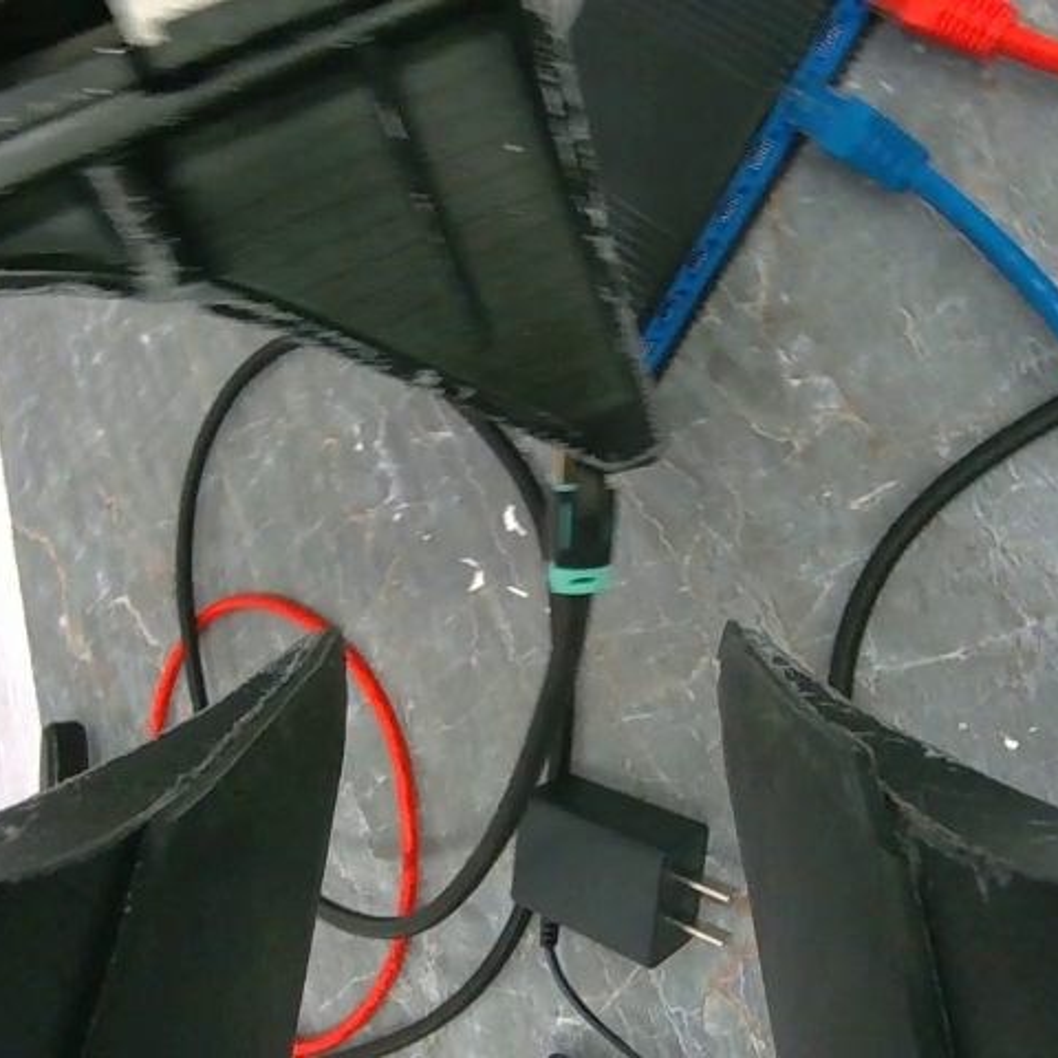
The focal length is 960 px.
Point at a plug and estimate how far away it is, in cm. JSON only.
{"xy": [607, 849], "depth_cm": 26.1}
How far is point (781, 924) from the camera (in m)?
0.105
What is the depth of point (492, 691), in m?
0.313
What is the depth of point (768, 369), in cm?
25.0
